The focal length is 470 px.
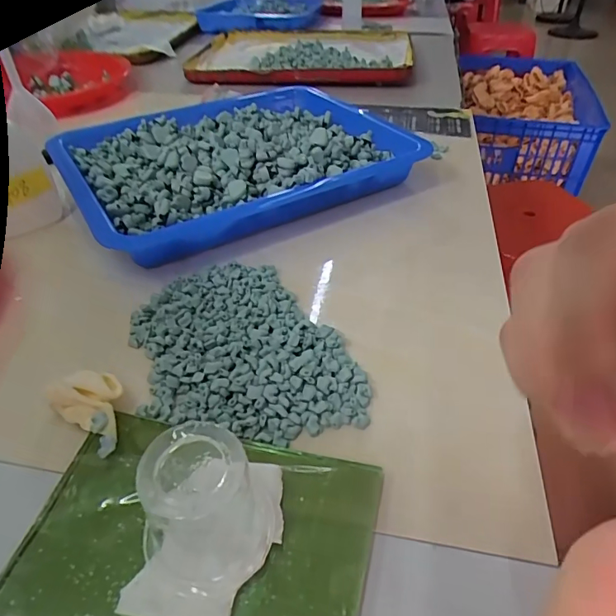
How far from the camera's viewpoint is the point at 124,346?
213 millimetres

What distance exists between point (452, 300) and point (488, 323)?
0.071 feet

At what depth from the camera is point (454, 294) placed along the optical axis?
0.773 feet

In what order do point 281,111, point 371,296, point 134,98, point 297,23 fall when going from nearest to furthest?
point 371,296
point 281,111
point 134,98
point 297,23

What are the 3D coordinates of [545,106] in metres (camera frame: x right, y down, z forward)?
(0.945, -0.804, 1.879)

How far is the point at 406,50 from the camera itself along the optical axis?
1.859ft

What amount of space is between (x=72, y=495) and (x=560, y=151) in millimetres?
1628

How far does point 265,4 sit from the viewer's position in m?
0.730

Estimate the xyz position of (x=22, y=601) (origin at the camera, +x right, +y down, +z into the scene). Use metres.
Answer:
(-0.079, 0.081, 0.131)

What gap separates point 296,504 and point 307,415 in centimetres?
3.6

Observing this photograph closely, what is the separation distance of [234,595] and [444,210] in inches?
9.56

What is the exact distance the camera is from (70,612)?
129mm

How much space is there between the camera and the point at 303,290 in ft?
0.784

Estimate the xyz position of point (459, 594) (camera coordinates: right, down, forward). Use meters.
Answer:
(0.044, 0.083, 0.136)

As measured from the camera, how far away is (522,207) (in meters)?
0.911

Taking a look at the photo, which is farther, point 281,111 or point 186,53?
point 186,53

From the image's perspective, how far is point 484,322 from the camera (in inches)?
8.57

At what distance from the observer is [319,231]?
27.8 cm

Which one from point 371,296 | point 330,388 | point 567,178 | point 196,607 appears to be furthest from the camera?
point 567,178

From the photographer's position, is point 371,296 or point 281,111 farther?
point 281,111

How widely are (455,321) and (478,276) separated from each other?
37 mm

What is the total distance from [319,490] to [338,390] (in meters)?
0.042

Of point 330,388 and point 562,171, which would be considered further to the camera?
point 562,171
